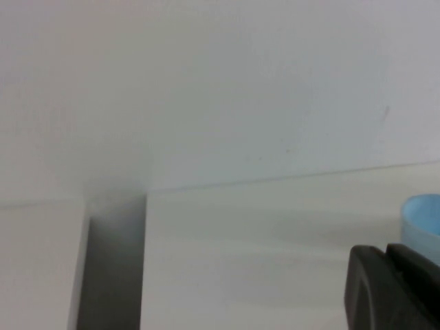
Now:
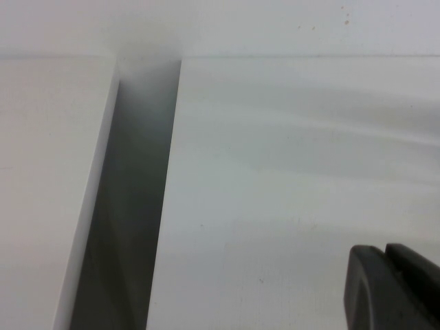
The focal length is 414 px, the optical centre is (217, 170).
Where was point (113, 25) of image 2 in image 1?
[82, 172]
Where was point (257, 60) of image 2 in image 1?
[216, 186]
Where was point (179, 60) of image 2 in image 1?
[144, 194]
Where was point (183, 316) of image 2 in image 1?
out of view
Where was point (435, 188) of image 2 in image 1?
hidden
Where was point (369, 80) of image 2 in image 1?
[316, 197]
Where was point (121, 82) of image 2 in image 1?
[91, 219]
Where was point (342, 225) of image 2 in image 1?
out of view
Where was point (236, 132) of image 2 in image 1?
[202, 265]
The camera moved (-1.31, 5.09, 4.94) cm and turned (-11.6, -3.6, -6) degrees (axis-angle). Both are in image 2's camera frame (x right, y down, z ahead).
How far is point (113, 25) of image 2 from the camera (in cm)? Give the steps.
Same point in image 1: (82, 172)
Lens distortion: small
With the camera's turn undone = (82, 172) rotated by (11.6, 3.6, 6) degrees = (112, 75)
Parallax in y = 75 - 25 = 50 px
Pixels from centre = 75 - 170 = -95 px
Depth = (focal length × move down - pixels from centre × move ahead) / parallax = (414 × 5.09 - (-95) × 4.94) / 50 = (2107.26 - (-469.3)) / 50 = 2576.56 / 50 = 51.5 cm
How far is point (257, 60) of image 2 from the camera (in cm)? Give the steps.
Same point in image 1: (216, 186)
Lens distortion: small
With the camera's turn undone = (216, 186) rotated by (11.6, 3.6, 6) degrees = (245, 103)
Parallax in y = 103 - 60 = 43 px
Pixels from centre = 103 - 170 = -67 px
Depth = (focal length × move down - pixels from centre × move ahead) / parallax = (414 × 5.09 - (-67) × 4.94) / 43 = (2107.26 - (-330.98)) / 43 = 2438.24 / 43 = 56.7 cm
